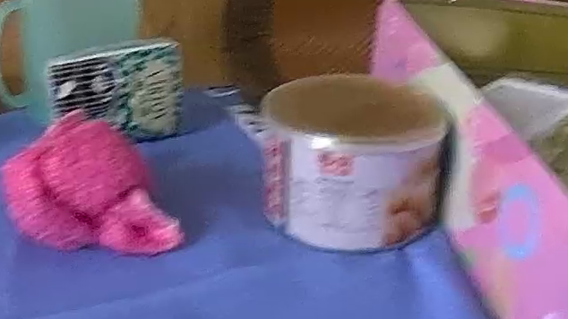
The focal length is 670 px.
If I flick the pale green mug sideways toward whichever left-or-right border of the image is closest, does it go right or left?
left

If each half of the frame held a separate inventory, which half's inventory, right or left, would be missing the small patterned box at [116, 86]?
right

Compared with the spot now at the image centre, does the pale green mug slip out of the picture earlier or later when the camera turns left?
later

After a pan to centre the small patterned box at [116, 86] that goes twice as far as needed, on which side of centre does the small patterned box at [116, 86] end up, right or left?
right

